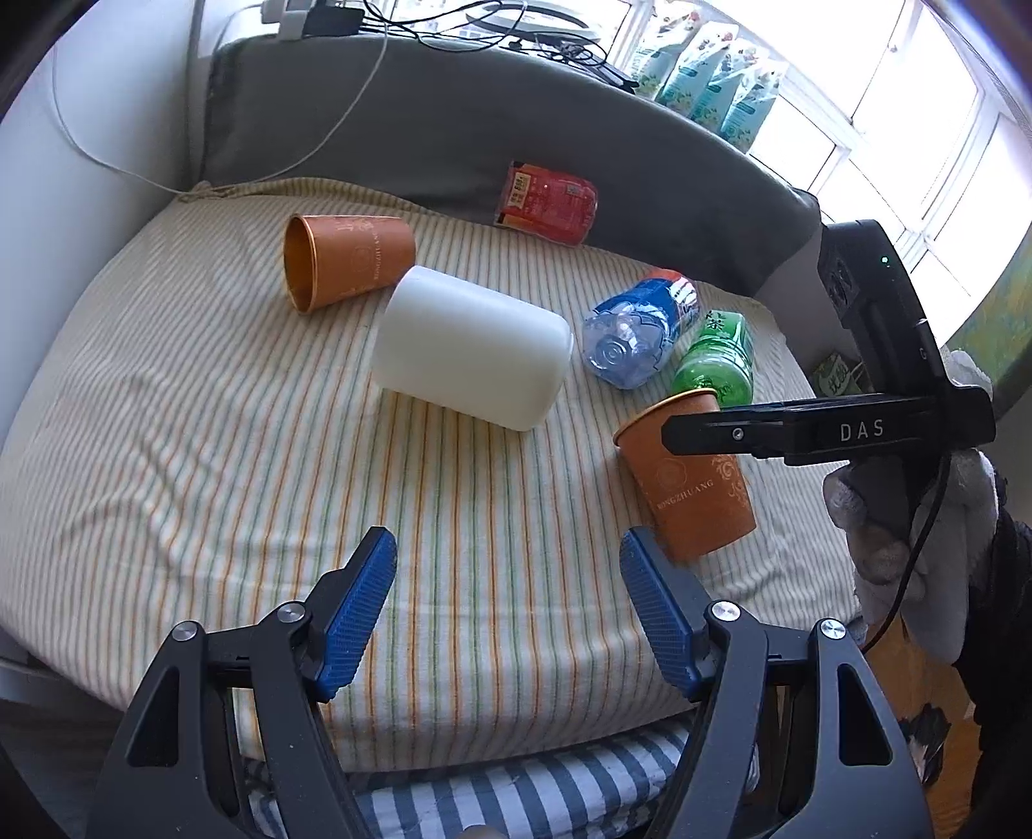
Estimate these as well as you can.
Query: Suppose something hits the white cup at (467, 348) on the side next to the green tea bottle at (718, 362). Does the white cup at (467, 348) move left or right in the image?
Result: Left
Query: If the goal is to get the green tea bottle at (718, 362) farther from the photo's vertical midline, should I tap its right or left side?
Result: Left
